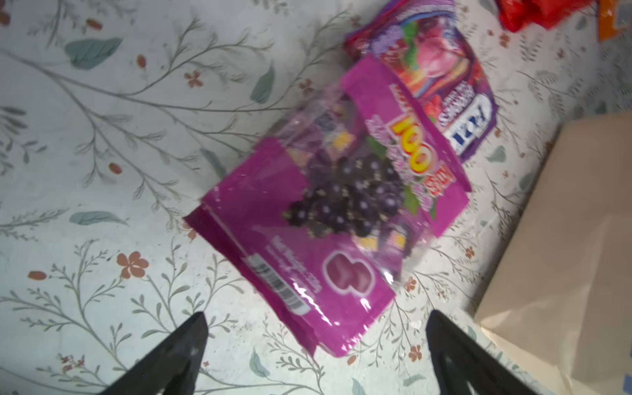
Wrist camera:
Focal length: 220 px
Suppose you drive the end effector forward by 25 mm. Would you still come up short of the purple grape packet at column 328, row 219? Yes.
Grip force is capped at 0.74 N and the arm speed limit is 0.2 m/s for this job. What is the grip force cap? The grip force is capped at 0.74 N.
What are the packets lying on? They are lying on a white surface with a pattern of flowers, leaves and branches.
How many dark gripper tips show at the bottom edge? Two dark gripper tips show at the bottom edge.
Give me the in-plane correction for aiming the gripper at the purple grape packet at column 328, row 219. Give it in millimeters. 9 mm to the right and 16 mm up.
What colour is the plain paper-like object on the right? It is light brown.
